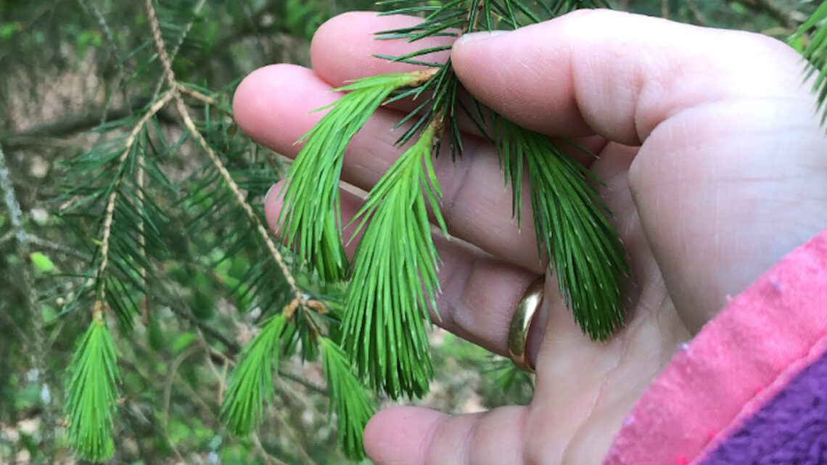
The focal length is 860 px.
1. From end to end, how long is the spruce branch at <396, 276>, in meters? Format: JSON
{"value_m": 0.053}
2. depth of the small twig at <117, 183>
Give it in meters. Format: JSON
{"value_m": 0.224}
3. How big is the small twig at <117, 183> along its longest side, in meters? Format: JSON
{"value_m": 0.055}
